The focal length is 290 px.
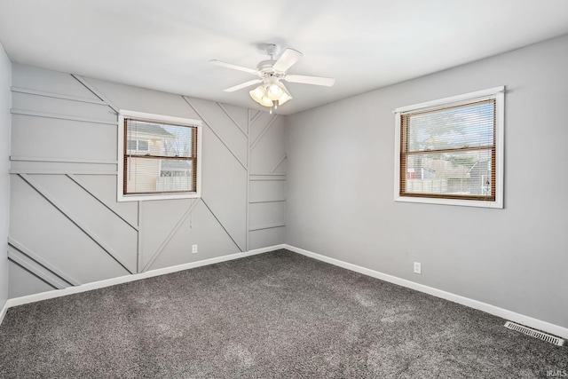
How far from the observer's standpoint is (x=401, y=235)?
3605 millimetres

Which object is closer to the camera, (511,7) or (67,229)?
(511,7)

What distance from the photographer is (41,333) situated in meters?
2.48

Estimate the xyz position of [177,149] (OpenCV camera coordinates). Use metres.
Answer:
(-1.51, -0.57, 4.13)

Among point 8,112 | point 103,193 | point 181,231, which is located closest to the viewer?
point 8,112

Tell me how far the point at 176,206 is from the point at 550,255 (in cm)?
416

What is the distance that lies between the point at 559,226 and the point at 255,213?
3800mm

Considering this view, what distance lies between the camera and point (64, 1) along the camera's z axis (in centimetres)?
200

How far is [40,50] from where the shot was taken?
2707 millimetres

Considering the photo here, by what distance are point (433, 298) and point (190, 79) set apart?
147 inches

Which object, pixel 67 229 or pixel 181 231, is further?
pixel 181 231

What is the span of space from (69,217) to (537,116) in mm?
4815

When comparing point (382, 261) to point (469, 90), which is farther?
point (382, 261)

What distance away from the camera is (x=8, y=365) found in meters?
2.05

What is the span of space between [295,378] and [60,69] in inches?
149

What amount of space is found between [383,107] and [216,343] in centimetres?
325

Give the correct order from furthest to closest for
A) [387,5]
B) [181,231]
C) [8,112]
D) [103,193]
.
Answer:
1. [181,231]
2. [103,193]
3. [8,112]
4. [387,5]

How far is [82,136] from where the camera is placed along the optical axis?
336cm

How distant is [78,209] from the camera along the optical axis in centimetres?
335

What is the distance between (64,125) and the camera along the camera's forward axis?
3.25 metres

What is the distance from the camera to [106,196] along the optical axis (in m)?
3.53

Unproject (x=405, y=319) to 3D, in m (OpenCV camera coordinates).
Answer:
(1.15, 1.23, 2.76)

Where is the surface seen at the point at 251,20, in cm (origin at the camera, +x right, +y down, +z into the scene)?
(-25, -128, 221)
